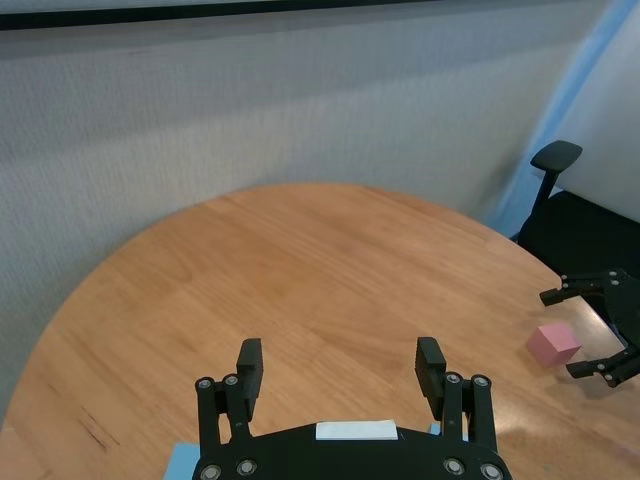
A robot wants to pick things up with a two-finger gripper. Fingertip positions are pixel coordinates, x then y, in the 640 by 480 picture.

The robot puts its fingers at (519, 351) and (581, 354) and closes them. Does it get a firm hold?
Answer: Yes

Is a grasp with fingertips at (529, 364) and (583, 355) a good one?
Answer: Yes

